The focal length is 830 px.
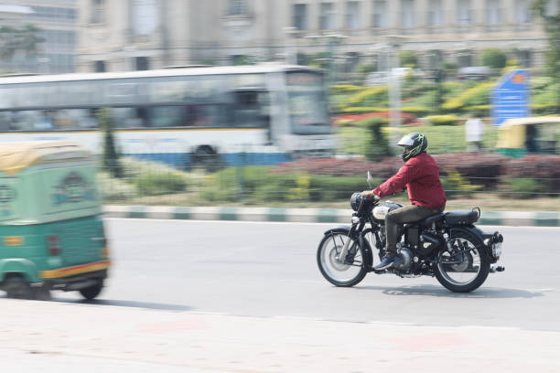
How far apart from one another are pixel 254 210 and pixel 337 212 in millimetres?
1684

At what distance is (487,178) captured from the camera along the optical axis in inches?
634

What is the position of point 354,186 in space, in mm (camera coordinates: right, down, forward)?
(1531, -9, 17000)

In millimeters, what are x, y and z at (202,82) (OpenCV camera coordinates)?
(-2327, -3126, 24922)

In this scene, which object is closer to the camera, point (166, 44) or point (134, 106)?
point (134, 106)

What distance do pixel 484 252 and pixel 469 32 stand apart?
187 feet

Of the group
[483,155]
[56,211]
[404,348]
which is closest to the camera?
[404,348]

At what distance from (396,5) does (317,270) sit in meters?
57.2

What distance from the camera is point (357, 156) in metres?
20.2

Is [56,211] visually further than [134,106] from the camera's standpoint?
No

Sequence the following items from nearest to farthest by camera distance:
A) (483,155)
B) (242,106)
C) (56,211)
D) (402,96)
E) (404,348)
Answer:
1. (404,348)
2. (56,211)
3. (483,155)
4. (242,106)
5. (402,96)

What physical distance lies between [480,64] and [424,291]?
49166 millimetres

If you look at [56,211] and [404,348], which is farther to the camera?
[56,211]

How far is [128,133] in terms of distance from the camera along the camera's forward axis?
84.4 ft

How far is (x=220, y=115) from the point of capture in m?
24.6

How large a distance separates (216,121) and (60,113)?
5.47 metres

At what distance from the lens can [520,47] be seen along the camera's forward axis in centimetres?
6006

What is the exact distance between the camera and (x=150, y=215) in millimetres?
17094

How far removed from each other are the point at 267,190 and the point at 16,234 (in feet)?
31.7

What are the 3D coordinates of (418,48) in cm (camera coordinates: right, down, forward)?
(1047, -1041, 6256)

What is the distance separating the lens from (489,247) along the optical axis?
8.14 metres

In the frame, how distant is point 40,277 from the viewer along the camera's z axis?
8055mm

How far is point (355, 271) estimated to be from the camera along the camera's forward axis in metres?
8.98
